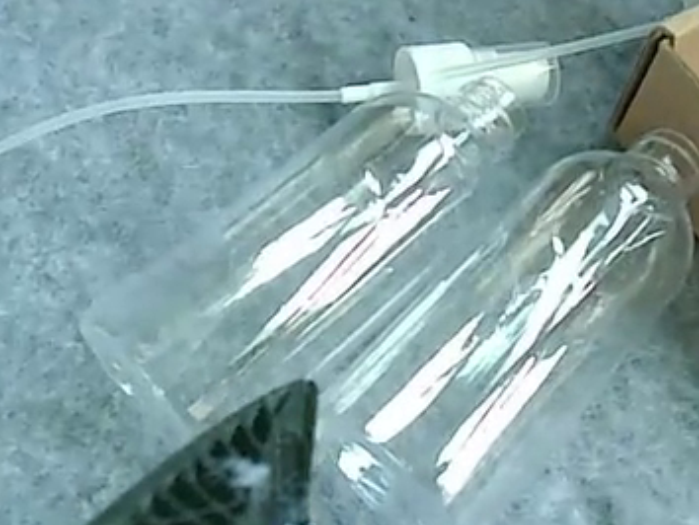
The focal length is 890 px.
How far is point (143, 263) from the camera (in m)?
0.214
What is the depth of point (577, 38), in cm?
26.4
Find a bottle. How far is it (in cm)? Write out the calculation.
Pixel: (461, 403)
Opposite edges: (368, 506), (680, 136)
Apparent span = sqrt((680 - 368)^2 + (506 - 136)^2) = 484 px
Real span ≈ 11.7 cm
Depth = focal length * real span / apparent span = 890 * 11.7 / 484 = 21.5 cm
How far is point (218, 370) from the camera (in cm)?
20.2
